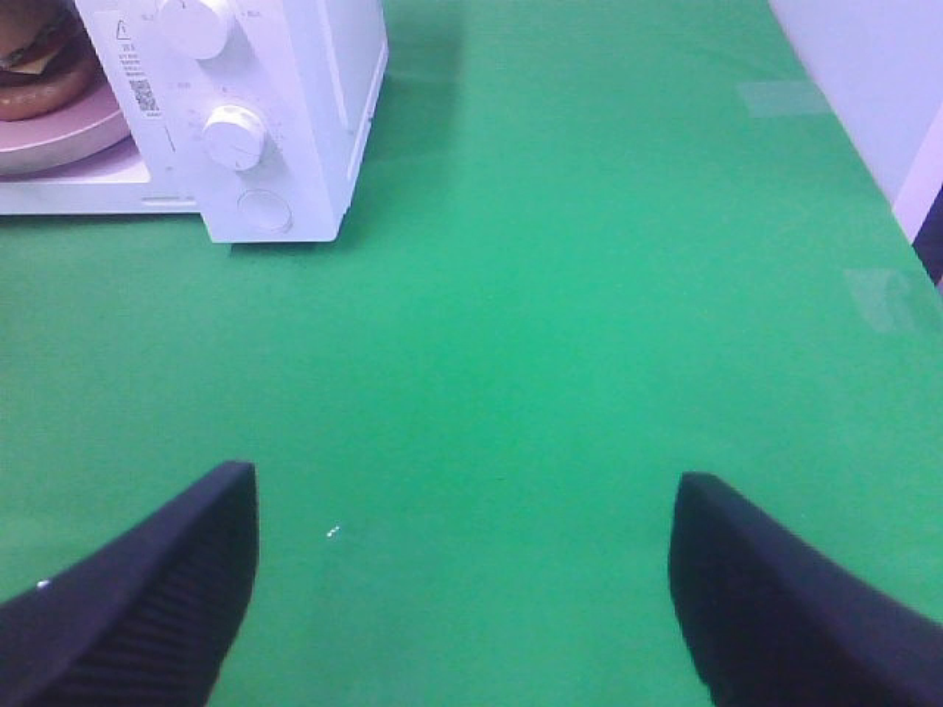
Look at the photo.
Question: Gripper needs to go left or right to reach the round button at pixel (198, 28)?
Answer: Left.

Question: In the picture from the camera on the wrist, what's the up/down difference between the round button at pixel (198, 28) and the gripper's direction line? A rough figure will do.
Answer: Up by 0.08 m.

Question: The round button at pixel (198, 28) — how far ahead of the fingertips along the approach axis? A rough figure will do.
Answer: 0.34 m.

